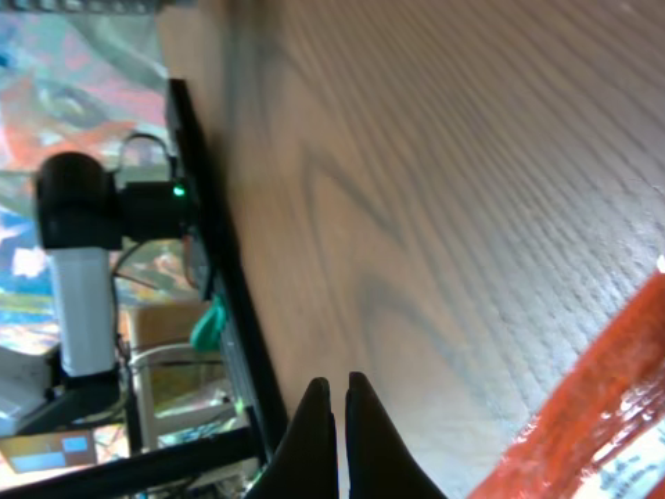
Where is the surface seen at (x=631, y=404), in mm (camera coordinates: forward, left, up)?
(116, -77, -40)

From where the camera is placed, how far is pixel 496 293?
0.15 m

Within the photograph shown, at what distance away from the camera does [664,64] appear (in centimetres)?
10.2

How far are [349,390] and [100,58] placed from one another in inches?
40.70

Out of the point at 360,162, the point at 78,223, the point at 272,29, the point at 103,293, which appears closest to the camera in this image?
the point at 360,162

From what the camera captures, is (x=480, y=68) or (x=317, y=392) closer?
(x=317, y=392)

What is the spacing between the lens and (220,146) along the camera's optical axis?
17.68 inches

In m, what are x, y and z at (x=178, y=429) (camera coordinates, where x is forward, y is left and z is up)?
(1.475, 0.510, -0.593)

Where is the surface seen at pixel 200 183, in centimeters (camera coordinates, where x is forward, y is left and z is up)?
(47.5, 14.0, 7.0)

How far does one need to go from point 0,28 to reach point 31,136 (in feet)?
0.81

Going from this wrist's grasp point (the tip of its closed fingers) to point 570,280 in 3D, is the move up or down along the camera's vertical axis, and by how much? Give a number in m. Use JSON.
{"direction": "up", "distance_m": 0.026}

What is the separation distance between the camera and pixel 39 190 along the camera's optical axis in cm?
40.6

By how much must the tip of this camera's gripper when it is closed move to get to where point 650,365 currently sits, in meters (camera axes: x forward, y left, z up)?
(0.015, -0.079, 0.006)

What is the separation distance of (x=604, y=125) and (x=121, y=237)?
1.383ft

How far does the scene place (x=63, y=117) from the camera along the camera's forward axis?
973mm

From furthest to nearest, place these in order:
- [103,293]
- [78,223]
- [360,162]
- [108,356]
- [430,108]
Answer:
[108,356], [103,293], [78,223], [360,162], [430,108]

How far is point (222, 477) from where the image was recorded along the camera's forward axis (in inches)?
13.50

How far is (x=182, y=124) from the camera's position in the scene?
1.729 ft

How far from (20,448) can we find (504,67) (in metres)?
2.72

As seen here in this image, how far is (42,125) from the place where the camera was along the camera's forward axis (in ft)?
3.19

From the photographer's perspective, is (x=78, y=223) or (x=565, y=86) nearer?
(x=565, y=86)

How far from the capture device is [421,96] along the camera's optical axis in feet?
0.58

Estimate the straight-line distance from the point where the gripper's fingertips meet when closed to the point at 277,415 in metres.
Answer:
0.27

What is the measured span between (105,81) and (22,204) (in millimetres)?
425

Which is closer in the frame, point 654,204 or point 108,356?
point 654,204

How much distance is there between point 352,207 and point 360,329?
0.209 ft

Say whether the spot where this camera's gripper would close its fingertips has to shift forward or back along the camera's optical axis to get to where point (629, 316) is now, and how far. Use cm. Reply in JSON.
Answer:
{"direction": "forward", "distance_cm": 1.9}
